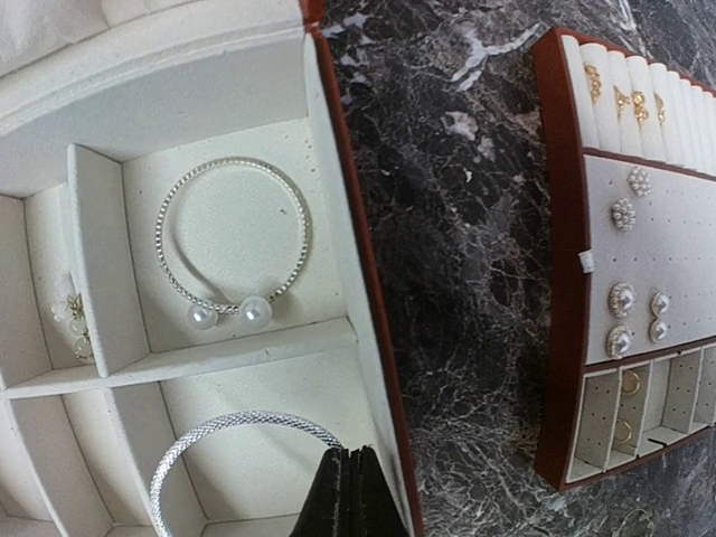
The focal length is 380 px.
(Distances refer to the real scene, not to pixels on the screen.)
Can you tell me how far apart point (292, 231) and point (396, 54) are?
9.0cm

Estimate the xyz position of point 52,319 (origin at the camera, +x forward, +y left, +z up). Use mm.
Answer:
(130, 127, -22)

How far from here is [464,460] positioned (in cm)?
15.5

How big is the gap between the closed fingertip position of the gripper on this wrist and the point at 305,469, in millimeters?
63

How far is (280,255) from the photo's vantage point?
139mm

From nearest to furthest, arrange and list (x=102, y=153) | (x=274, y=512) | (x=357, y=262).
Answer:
(x=357, y=262), (x=102, y=153), (x=274, y=512)

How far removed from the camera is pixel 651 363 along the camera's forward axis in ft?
0.46

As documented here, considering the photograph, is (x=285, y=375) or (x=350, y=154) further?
(x=285, y=375)

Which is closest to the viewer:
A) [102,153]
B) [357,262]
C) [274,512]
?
[357,262]

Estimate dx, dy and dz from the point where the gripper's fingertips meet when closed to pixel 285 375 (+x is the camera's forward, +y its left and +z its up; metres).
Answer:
(0.048, 0.024, 0.011)

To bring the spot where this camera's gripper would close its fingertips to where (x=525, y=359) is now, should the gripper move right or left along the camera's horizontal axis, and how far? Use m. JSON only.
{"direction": "right", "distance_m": 0.079}

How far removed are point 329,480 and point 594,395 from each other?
0.467ft

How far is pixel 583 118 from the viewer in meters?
0.13

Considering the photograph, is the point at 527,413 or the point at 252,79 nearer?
the point at 252,79

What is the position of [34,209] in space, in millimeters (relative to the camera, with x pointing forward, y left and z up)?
(128, 138, 26)

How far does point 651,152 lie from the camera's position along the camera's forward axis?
5.42 inches

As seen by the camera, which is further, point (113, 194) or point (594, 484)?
point (594, 484)

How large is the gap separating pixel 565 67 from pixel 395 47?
7.6cm

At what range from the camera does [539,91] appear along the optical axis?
0.15m

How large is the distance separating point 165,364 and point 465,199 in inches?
5.10

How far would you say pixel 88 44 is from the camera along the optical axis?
7.9 cm

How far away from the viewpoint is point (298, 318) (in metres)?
0.14

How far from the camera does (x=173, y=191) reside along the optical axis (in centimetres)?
13.0

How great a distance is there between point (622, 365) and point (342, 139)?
15.3cm

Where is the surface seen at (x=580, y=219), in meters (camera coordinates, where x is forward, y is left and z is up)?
(0.134, -0.094, 0.020)

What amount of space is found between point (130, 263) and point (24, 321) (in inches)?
2.24

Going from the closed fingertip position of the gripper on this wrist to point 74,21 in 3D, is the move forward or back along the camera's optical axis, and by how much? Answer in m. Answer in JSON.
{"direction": "back", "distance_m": 0.024}
